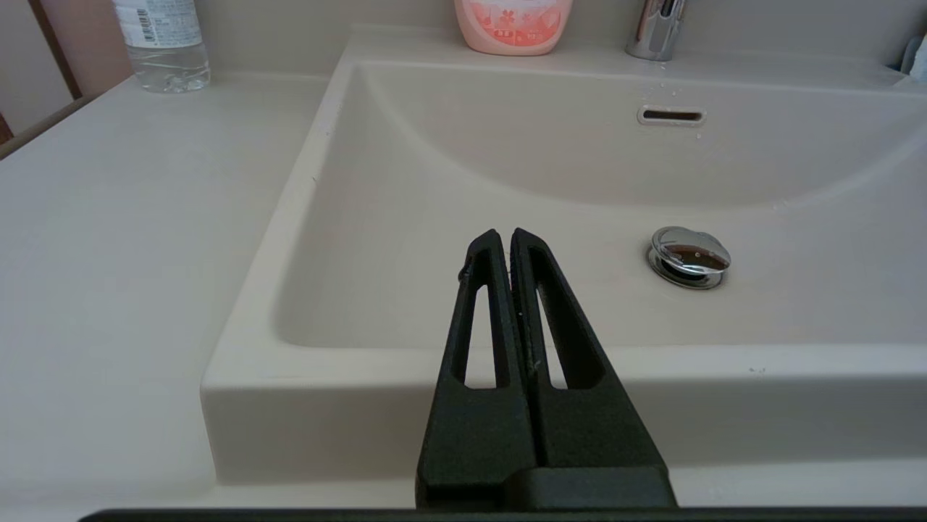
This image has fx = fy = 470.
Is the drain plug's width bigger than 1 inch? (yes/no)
yes

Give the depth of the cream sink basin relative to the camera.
16.7 inches

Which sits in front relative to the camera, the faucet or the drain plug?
the drain plug

